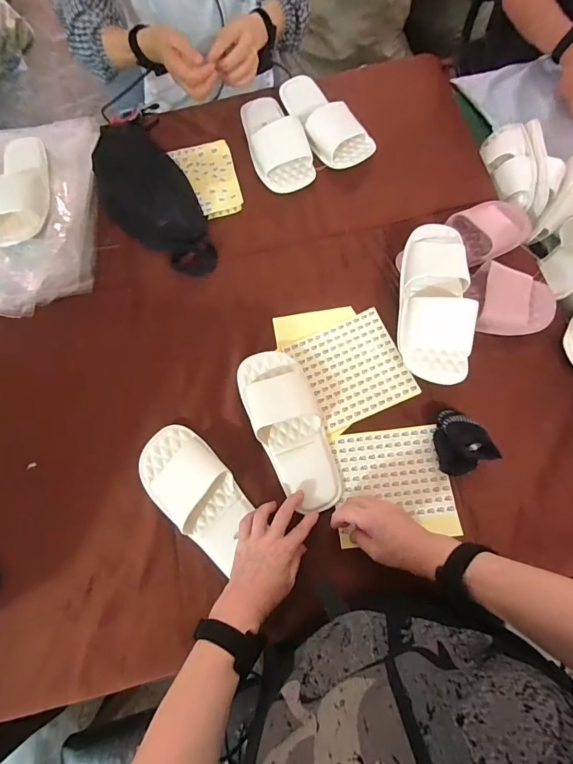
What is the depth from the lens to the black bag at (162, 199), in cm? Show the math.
Edge pixels: (99, 135), (216, 266)
Actual size across the line of sight ~ 31.0 cm
Size in pixels = sqrt((216 - 99)**2 + (266 - 135)**2) = 176 px
Focal length ~ 380 px
Depth = focal length * actual size / size in pixels = 380 * 31.0 / 176 = 66.9 cm
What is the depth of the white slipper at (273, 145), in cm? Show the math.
Edge pixels: (262, 97), (293, 192)
Actual size across the line of sight ~ 19.0 cm
Size in pixels = sqrt((293 - 262)**2 + (192 - 97)**2) = 100 px
Depth = focal length * actual size / size in pixels = 380 * 19.0 / 100 = 72.2 cm
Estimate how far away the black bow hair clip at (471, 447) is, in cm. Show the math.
Edge pixels: (435, 451), (500, 452)
Actual size across the line of sight ~ 9.4 cm
Size in pixels = sqrt((500 - 435)**2 + (452 - 451)**2) = 65 px
Depth = focal length * actual size / size in pixels = 380 * 9.4 / 65 = 55.0 cm
